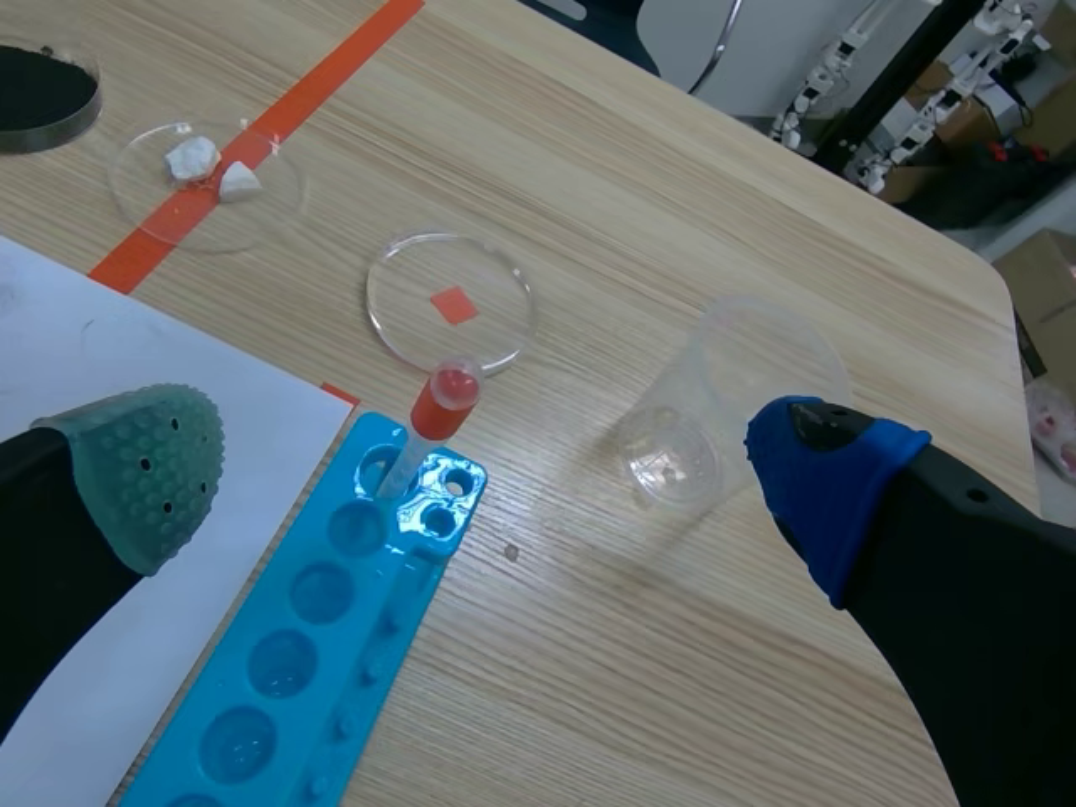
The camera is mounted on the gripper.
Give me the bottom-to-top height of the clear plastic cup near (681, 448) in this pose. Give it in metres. approx. 0.089 m
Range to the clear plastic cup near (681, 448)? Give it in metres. approx. 0.286 m
